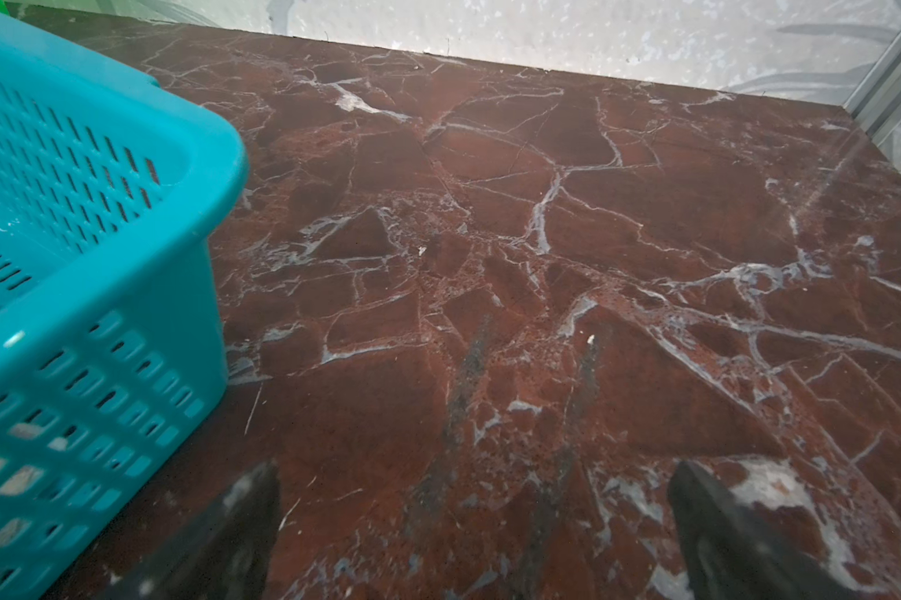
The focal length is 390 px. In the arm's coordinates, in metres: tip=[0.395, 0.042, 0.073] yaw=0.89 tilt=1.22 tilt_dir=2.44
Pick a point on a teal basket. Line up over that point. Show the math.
Teal basket: pixel (89, 174)
Going straight down, the gripper lands at: (459, 535)
Gap right in the image ≈ -0.141 m
Gap up in the image ≈ 0.095 m
Image right, in the arm's axes = (cos(yaw), sin(yaw)) = (cos(0.89), sin(0.89)) = (0.629, 0.777)
Image up, in the arm's axes = (-sin(yaw), cos(yaw)) = (-0.777, 0.629)
Move = gap right · image right + gap up · image up = -0.141 · (0.629, 0.777) + 0.095 · (-0.777, 0.629) = (-0.163, -0.050) m
New position = tip + move = (0.395, 0.042) + (-0.163, -0.050) = (0.232, -0.008) m
Distance to move = √((-0.163)² + (-0.050)²) = 0.170 m
Already lined up (within 0.02 m)? 0.170 ≥ 0.02, so no
